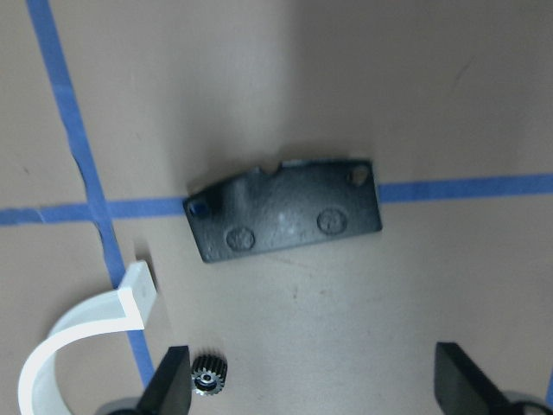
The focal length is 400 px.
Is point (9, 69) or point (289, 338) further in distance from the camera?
point (289, 338)

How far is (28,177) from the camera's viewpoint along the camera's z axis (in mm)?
199

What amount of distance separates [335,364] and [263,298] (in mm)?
61

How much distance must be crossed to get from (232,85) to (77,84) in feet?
0.230

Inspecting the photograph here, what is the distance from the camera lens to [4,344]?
9.69 inches

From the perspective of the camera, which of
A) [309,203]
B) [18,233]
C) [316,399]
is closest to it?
[309,203]

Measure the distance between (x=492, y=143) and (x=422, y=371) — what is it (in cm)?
13.4

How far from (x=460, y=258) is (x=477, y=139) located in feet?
0.197

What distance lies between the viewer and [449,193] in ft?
0.611

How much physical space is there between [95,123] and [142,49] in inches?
1.63

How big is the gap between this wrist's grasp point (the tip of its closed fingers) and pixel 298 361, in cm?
8.1

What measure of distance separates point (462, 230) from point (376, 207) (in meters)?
0.048

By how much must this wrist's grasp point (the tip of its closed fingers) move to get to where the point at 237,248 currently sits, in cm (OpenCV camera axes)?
(-3.3, -3.8, 3.4)

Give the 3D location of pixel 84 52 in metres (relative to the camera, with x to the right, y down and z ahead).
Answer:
(-0.084, -0.068, 0.172)

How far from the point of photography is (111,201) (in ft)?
0.658

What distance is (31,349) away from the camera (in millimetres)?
246

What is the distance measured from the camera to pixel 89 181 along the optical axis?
0.647ft

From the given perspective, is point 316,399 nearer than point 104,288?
No

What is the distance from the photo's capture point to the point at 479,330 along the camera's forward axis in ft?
0.709

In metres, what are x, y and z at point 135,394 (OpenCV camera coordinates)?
(-0.092, 0.119, 0.256)

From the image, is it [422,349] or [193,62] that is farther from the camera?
[422,349]

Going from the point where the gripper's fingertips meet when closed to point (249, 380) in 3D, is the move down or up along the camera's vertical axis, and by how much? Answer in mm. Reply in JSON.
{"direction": "down", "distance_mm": 47}

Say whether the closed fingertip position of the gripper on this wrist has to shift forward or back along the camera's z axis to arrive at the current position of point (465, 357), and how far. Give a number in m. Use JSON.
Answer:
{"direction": "back", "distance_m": 0.030}

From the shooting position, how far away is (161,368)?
127 millimetres

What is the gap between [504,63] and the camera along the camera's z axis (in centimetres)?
16.2

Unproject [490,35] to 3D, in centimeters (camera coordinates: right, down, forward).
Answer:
(8.4, -6.9, 15.8)

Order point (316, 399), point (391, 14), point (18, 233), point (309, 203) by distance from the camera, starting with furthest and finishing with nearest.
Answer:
1. point (316, 399)
2. point (18, 233)
3. point (309, 203)
4. point (391, 14)
